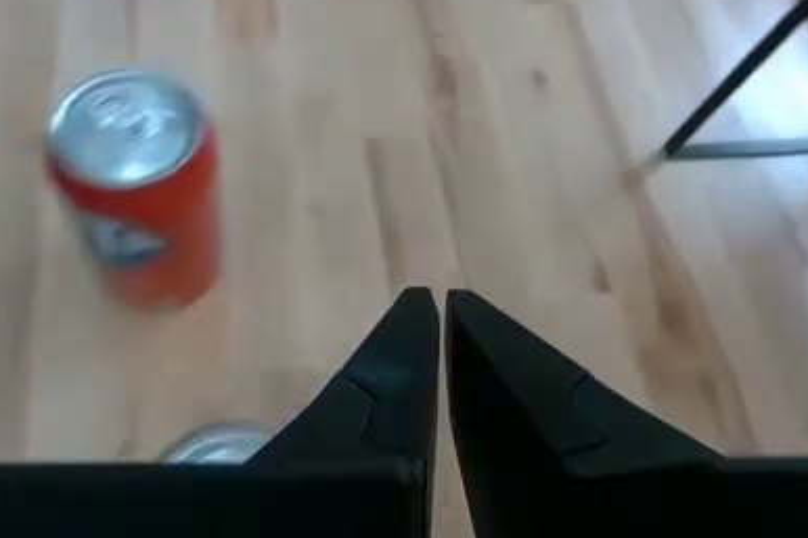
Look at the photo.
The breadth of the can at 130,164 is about fifty-five millimetres.
